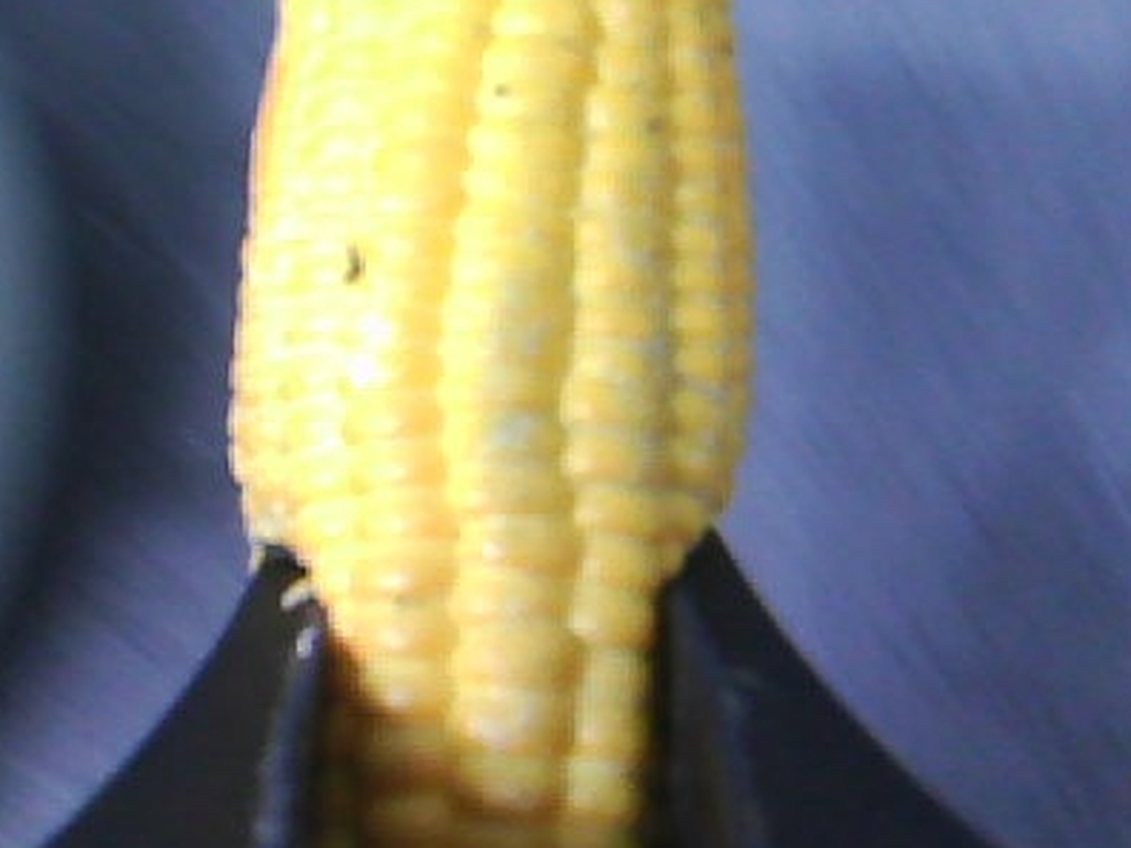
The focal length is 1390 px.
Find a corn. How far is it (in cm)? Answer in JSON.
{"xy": [489, 349], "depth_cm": 8.9}
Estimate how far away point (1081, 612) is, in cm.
24.0
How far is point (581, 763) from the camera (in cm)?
8.2
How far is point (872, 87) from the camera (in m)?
0.290
